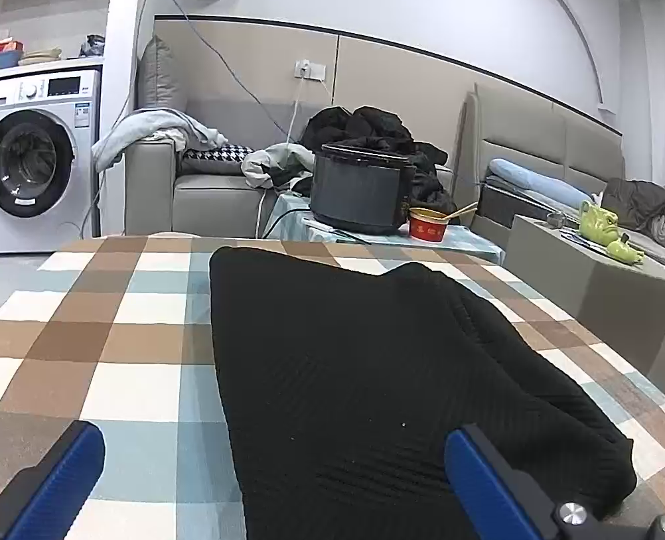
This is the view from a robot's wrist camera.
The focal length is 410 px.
Need the camera-distance difference: the spot at 412,86 minus the spot at 164,20.
A: 0.316m
B: 0.647m
C: 1.321m
-> B
Is it more than 0.5m from the camera to the spot at 73,410?
A: No
B: Yes
-> A
From where this photo was taken, how far away is the spot at 338,315?
A: 0.372m
B: 0.174m
-> A
What's the distance between the spot at 360,456 and the spot at 480,337?
A: 0.113m
B: 0.597m
C: 0.343m
D: 0.197m
-> D
Is distance camera to the spot at 360,456 smaller than 0.1m?
A: No
B: Yes
-> A
